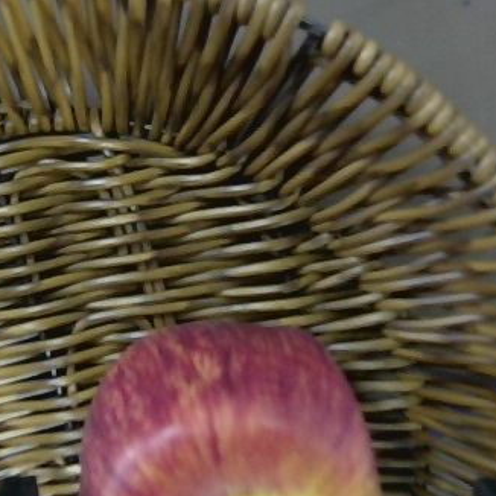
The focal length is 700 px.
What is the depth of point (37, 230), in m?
0.164
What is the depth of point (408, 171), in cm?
14.9
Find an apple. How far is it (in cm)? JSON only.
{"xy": [230, 486], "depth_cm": 11.5}
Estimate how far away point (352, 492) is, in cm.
11.8
